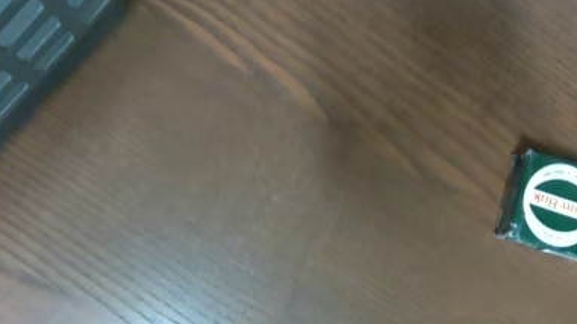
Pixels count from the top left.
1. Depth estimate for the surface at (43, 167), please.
33 cm
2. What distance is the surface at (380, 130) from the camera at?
34 cm
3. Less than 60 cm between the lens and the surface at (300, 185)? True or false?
true
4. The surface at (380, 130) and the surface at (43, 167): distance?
22 cm
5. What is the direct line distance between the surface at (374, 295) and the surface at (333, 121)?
12 cm
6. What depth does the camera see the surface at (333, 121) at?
34 cm
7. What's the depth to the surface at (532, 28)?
35 cm
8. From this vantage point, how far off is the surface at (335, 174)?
33 cm
